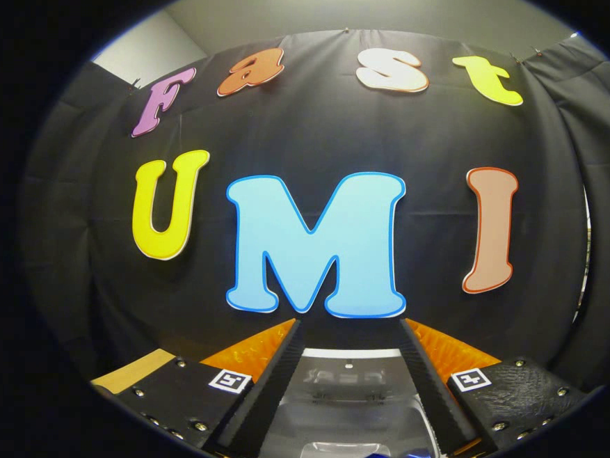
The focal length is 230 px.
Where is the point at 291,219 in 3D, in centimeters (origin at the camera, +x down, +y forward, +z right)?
(-1.9, 39.6, -2.5)

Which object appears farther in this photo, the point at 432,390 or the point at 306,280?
the point at 306,280

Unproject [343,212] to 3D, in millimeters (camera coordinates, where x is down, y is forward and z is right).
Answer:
(-32, 375, 67)

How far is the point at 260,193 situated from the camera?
416 mm

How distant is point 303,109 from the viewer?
0.427 meters

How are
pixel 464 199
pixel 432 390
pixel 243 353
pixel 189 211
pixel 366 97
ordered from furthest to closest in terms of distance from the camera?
pixel 189 211 → pixel 366 97 → pixel 464 199 → pixel 243 353 → pixel 432 390

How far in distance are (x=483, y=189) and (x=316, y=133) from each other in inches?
14.33

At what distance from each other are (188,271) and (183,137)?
0.406 meters

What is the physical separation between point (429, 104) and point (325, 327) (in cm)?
58.5

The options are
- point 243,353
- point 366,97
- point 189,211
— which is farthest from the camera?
point 189,211

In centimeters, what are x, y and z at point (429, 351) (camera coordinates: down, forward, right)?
(7.6, 8.8, 6.3)

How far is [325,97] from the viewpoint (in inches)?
16.48

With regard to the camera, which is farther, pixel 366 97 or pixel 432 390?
pixel 366 97

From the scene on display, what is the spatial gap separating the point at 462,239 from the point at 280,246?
1.127ft

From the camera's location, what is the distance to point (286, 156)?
0.423m

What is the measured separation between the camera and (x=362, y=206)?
0.368m

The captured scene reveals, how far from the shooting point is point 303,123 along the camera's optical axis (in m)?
0.423

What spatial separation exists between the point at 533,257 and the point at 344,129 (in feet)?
1.821

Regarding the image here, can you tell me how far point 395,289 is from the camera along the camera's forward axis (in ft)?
1.149

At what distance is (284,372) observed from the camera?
96 mm

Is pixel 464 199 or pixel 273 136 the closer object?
pixel 464 199

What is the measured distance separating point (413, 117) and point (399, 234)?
0.938 ft

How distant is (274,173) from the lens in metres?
0.424
